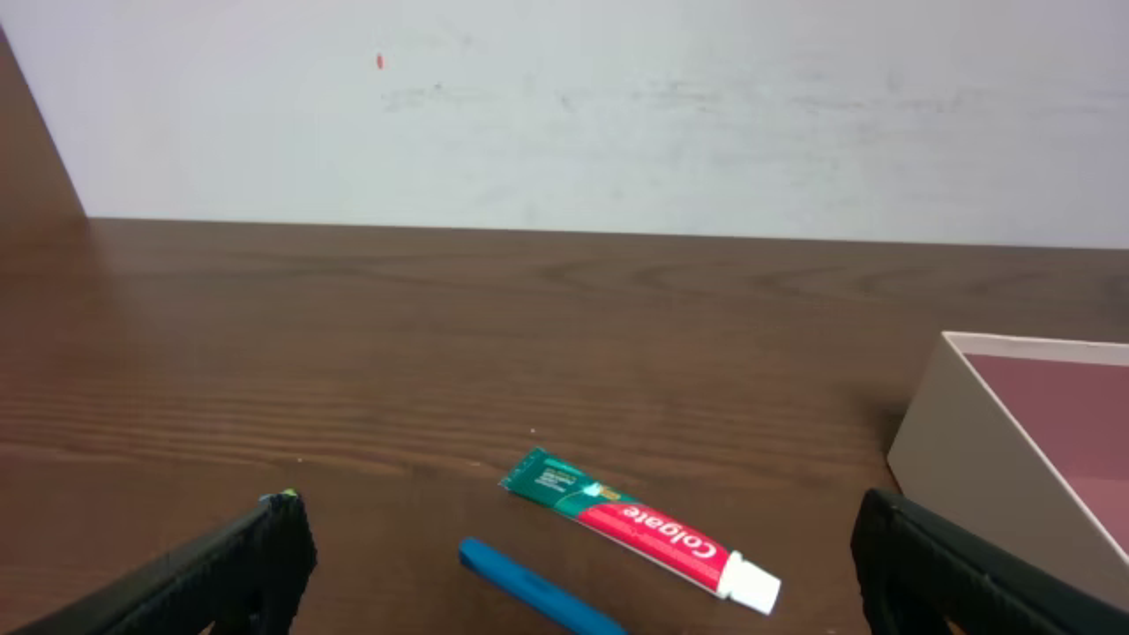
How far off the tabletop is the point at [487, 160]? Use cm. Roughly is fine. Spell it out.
seven centimetres
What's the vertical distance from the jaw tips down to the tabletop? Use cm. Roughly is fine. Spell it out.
seventeen centimetres
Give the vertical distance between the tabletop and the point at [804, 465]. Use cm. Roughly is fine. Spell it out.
zero centimetres
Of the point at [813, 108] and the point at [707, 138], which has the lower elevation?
the point at [707, 138]
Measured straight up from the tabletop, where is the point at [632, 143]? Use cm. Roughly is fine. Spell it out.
ten centimetres
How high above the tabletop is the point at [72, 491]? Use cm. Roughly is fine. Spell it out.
zero centimetres
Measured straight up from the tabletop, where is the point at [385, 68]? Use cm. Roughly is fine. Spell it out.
sixteen centimetres
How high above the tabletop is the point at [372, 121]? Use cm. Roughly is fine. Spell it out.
eleven centimetres
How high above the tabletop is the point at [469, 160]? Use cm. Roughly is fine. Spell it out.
seven centimetres
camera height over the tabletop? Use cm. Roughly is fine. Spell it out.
twenty-five centimetres
